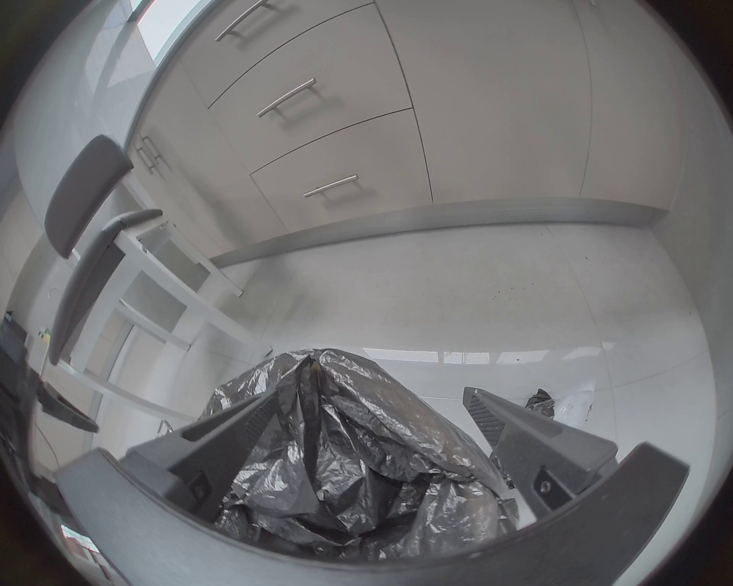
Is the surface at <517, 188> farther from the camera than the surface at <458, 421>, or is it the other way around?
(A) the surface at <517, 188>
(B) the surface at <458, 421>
(A)

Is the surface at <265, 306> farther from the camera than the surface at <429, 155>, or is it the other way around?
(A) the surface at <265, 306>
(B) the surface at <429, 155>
(A)

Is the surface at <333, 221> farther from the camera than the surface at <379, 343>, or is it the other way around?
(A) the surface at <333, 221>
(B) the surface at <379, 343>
(A)

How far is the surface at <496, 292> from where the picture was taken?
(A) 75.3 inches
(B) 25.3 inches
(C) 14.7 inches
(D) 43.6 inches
(C)

